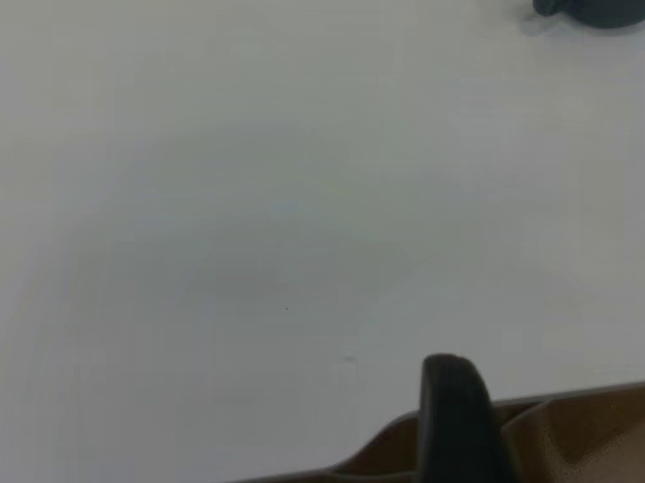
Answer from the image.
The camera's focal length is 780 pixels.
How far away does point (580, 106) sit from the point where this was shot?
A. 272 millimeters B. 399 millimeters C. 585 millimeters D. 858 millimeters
C. 585 millimeters
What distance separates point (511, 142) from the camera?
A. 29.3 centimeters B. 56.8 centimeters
B. 56.8 centimeters
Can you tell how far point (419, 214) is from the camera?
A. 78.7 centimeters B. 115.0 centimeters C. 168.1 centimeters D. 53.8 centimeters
D. 53.8 centimeters
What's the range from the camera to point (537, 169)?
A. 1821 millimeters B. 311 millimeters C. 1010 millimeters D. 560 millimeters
D. 560 millimeters
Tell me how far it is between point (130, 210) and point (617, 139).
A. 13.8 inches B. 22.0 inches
A. 13.8 inches
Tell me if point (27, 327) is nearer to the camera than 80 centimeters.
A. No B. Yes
B. Yes
